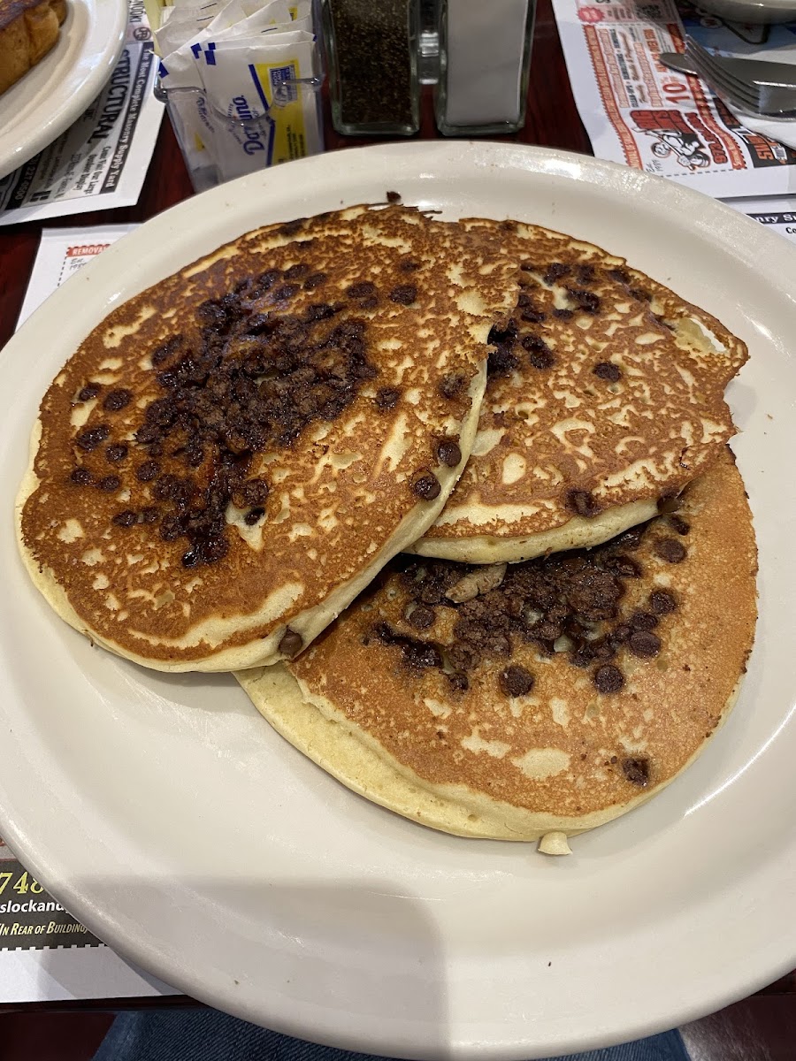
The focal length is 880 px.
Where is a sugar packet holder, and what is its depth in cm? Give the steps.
Position in the image: (262, 100)
Opposite edges: (254, 170), (270, 34)
Size in the image = √((270 − 254)² + (170 − 34)²) = 137 px
Real size ≈ 6.4 cm
Distance from the camera = focal length × real size ÷ size in the image = 880 × 6.4 ÷ 137 = 41.1 cm
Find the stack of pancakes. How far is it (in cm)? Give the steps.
Position in the image: (415, 507)
Opposite edges: (54, 385), (749, 629)
Size in the image = √((749 − 54)² + (629 − 385)²) = 737 px
Real size ≈ 24.8 cm
Distance from the camera = focal length × real size ÷ size in the image = 880 × 24.8 ÷ 737 = 29.6 cm
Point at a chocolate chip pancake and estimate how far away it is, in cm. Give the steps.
Position in the image: (531, 674)
Opposite edges: (302, 750), (753, 601)
Size in the image = √((753 − 302)² + (750 − 601)²) = 475 px
Real size ≈ 15.4 cm
Distance from the camera = focal length × real size ÷ size in the image = 880 × 15.4 ÷ 475 = 28.5 cm
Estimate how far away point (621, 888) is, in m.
0.267
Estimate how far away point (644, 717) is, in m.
0.279
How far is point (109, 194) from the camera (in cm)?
45.5
